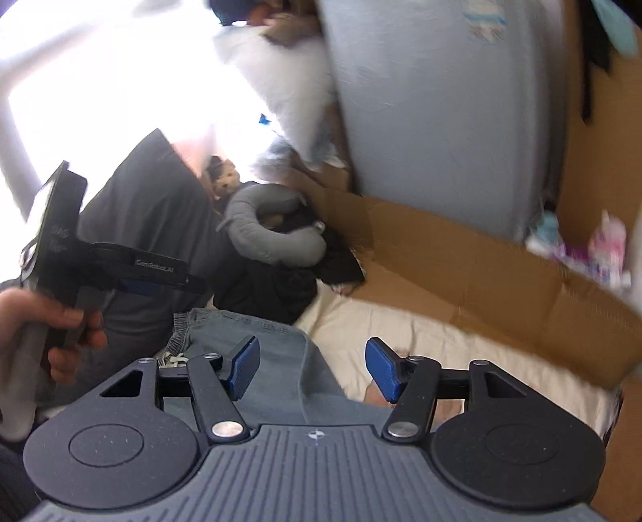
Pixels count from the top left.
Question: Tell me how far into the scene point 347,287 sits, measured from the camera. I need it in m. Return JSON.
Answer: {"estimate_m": 0.830}

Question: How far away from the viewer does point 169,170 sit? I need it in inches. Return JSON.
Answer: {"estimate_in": 28.0}

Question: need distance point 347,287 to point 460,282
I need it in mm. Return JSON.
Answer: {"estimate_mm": 310}

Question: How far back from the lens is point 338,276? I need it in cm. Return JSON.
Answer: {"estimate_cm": 83.4}

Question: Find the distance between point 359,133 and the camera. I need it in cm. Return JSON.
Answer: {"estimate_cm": 70.0}

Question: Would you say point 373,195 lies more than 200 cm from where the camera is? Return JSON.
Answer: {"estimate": false}

